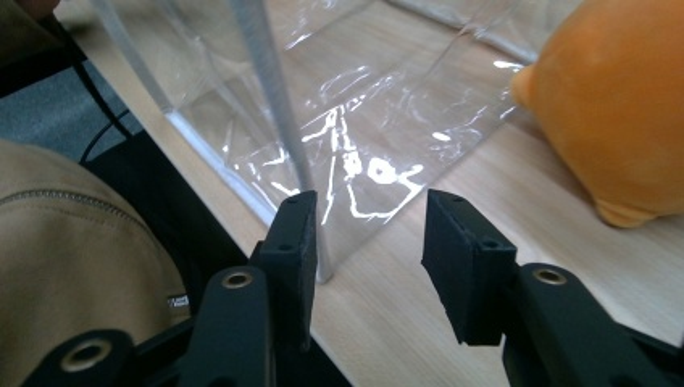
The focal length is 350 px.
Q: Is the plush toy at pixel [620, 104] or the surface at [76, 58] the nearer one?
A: plush toy at pixel [620, 104]
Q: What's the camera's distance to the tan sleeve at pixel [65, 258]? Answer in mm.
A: 196
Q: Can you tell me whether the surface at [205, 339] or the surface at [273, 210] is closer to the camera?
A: surface at [205, 339]
